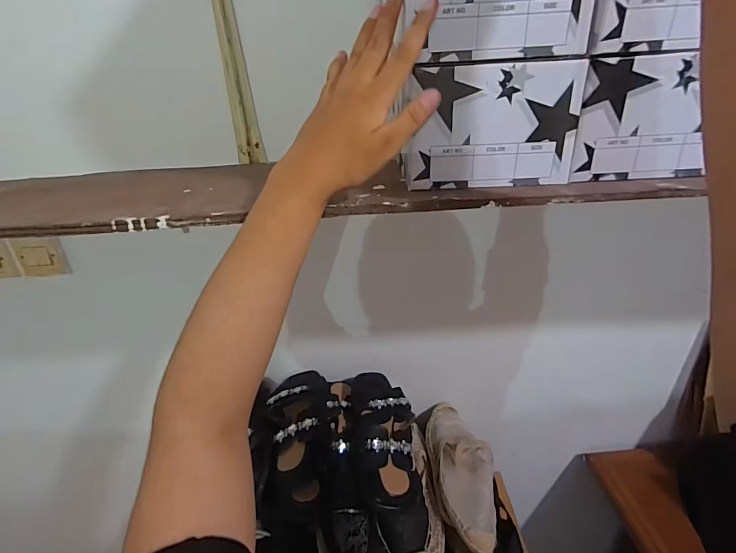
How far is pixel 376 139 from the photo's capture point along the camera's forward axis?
0.292 meters

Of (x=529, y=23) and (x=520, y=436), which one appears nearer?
(x=529, y=23)

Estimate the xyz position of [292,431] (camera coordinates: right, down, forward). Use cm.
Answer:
(-12.4, 25.5, 63.0)

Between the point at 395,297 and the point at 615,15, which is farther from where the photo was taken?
the point at 395,297

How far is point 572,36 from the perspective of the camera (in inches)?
12.15

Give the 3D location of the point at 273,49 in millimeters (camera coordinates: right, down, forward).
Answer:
(-136, -325, 563)

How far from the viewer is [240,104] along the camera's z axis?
576 millimetres

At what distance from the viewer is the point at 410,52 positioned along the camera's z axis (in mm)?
283

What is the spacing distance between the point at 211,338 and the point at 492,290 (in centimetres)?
58.8

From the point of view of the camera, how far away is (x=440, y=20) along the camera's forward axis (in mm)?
300

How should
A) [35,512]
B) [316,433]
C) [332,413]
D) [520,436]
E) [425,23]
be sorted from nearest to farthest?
[425,23], [316,433], [332,413], [520,436], [35,512]

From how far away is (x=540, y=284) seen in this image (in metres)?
0.741

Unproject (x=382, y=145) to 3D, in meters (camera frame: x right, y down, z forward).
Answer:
(0.011, -0.099, 0.295)

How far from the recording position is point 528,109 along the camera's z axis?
1.085 feet

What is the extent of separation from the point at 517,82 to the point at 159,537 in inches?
16.38

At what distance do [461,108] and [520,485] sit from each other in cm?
94.0

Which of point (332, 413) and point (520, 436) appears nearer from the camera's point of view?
point (332, 413)

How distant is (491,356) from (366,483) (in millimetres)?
379

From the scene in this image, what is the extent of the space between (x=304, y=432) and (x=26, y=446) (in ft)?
2.750

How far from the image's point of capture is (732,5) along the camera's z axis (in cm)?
17.2

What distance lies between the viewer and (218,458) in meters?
0.270

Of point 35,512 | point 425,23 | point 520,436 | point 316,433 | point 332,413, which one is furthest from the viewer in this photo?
point 35,512

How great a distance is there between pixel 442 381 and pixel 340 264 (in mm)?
360
